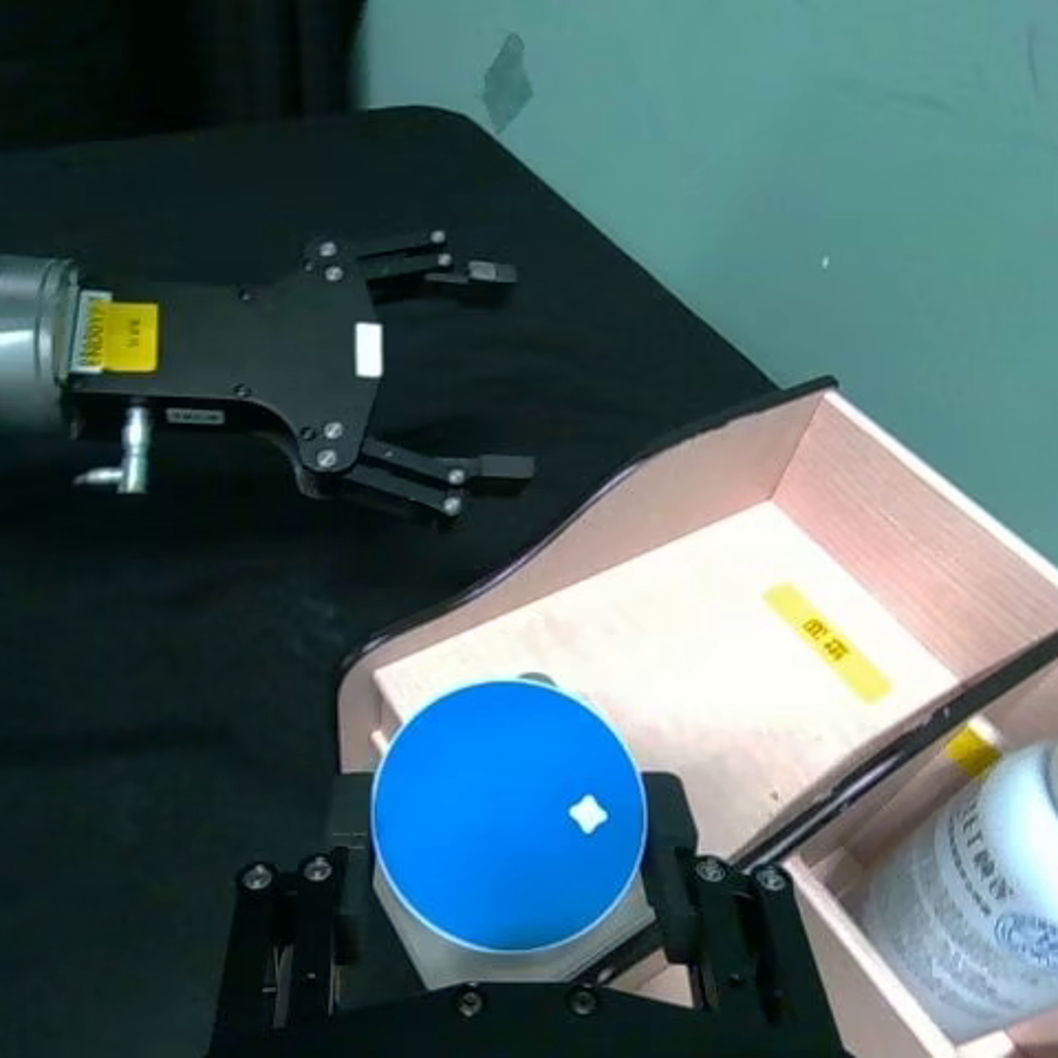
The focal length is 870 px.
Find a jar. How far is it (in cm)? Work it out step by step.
Position in the image: (512, 814)
Endpoints: (373, 840), (646, 824)
Size in the image = √((646 − 373)² + (840 − 824)²) = 273 px
Actual size ≈ 4.6 cm
Distance from the camera = focal length × actual size / size in the image = 870 × 4.6 / 273 = 14.7 cm
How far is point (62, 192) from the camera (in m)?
0.599
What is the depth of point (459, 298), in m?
0.324
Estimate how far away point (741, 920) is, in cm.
13.1
